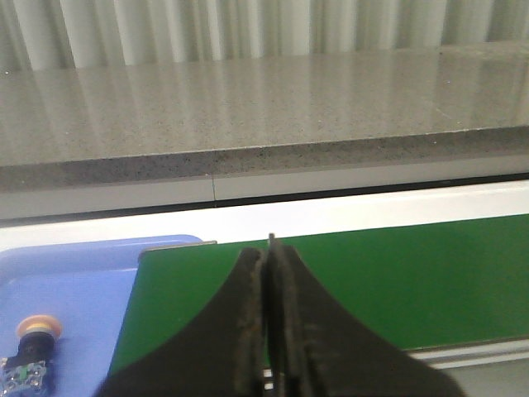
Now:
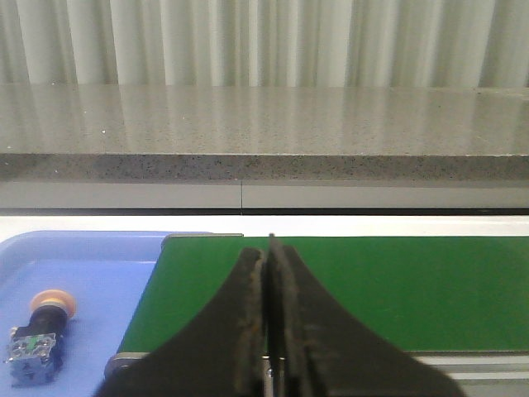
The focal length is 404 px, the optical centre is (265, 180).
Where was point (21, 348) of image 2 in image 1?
[13, 379]
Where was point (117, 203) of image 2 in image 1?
[90, 207]
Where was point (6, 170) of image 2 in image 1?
out of view
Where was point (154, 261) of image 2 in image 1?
[133, 271]
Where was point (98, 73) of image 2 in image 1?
[53, 57]
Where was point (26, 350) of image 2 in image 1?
[19, 380]
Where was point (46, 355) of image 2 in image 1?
[39, 383]
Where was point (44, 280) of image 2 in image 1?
[26, 299]
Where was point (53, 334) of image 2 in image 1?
[42, 362]
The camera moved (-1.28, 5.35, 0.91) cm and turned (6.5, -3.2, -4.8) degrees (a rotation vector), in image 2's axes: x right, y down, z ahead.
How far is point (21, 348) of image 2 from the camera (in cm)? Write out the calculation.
Match in image 1: (13, 379)
Lens distortion: small
Corrected for the turn = (13, 379) rotated by (-6.5, 3.2, 4.8) degrees = (11, 409)
Shift in y = 409 - 348 = 61 px
Pixels from centre = 409 - 180 = 229 px
Depth = (focal length * move down - pixels from centre * move ahead) / shift = (404 * 5.35 - 229 * 0.91) / 61 = (2161.4 - 208.39) / 61 = 1953.01 / 61 = 32.0 cm
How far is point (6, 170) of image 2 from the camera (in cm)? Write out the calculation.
Match in image 1: out of view, so can't triangulate
Depth ~ 57.2 cm
